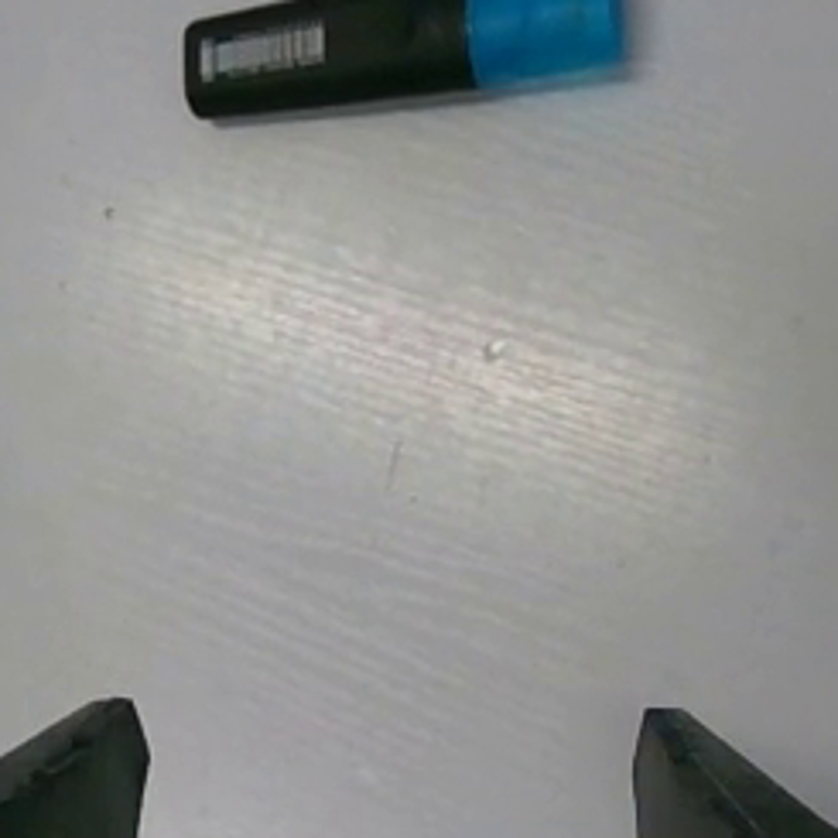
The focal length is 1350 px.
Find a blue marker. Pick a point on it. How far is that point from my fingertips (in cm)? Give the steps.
Where the fingertips would meet: at (381, 737), depth ≈ 14.9 cm
Blue marker: at (528, 18), depth ≈ 29.3 cm
Ahead = object depth − fingertip depth = 29.3 − 14.9 = 14.4 cm
Right of the fingertips ≈ 2.6 cm
Down from the fingertips ≈ -13.9 cm
Straight-line distance = √(ahead² + right² + down²) = √(14.4² + 2.6² + (-13.9)²) = 20.2 cm
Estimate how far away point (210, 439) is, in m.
0.335
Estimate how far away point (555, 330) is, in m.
0.309
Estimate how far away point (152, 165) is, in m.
0.338
